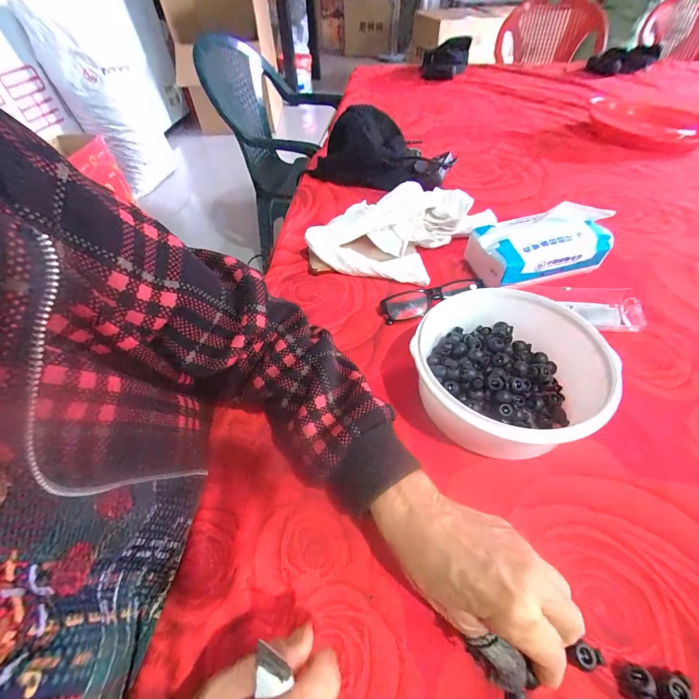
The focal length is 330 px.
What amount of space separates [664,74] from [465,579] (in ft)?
6.080

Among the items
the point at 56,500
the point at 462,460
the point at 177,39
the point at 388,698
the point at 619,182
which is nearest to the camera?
the point at 56,500

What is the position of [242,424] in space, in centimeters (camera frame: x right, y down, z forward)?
(-10.9, 7.6, 33.3)

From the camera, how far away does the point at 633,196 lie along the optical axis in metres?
0.585

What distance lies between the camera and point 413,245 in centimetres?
50.8

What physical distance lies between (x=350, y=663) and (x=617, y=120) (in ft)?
4.019

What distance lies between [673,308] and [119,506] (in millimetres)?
595

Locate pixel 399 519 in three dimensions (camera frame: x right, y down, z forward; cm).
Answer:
(3.2, 10.8, 20.8)

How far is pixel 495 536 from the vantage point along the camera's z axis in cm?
20.3

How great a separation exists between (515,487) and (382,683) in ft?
0.562

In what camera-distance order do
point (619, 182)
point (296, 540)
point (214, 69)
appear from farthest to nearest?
1. point (214, 69)
2. point (619, 182)
3. point (296, 540)

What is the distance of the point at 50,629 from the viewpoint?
14.5 cm

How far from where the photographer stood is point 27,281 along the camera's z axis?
0.121 meters

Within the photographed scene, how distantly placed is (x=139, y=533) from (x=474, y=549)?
20.7 cm

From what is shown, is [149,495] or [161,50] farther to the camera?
[161,50]

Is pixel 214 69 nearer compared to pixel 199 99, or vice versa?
pixel 214 69

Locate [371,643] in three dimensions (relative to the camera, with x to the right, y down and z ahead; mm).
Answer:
(15, 203, 226)

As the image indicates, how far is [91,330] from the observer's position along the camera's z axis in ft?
0.593

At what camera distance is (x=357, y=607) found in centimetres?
23.8

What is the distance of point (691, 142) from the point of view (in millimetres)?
721

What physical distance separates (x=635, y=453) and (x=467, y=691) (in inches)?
9.38

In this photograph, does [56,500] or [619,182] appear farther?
[619,182]

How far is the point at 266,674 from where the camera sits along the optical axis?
0.520 feet
